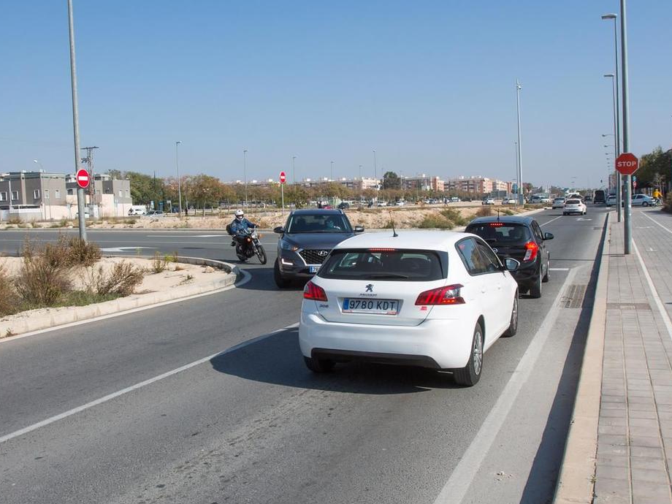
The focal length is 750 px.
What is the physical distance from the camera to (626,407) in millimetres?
6202

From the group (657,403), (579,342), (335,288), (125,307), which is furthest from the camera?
(125,307)

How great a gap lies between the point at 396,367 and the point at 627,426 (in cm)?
296

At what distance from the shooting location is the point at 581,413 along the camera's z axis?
5.96m

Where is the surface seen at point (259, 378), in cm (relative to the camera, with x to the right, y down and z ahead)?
(-82, 135, 799)

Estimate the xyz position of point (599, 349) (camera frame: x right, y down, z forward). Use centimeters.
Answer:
(296, 110, 852)

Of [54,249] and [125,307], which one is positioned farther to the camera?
[54,249]

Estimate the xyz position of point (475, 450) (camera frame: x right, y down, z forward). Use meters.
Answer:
(1.04, 1.48, 5.62)

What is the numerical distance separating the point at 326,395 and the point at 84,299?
852 cm

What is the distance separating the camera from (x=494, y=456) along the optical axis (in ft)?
18.0

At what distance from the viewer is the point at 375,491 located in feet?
15.9

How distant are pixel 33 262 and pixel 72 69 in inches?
393

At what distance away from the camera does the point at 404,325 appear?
712 centimetres

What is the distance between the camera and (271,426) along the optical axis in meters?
6.27

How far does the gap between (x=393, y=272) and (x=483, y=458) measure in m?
2.44

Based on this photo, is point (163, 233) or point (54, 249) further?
point (163, 233)

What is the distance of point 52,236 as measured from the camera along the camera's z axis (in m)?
41.7

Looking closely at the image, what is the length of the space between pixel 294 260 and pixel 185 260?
946 centimetres

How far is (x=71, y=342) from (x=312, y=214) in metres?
7.72

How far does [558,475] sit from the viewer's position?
4.81m

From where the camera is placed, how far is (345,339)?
24.0 ft

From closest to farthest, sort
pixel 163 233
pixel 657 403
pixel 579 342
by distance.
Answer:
pixel 657 403
pixel 579 342
pixel 163 233

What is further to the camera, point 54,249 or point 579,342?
point 54,249
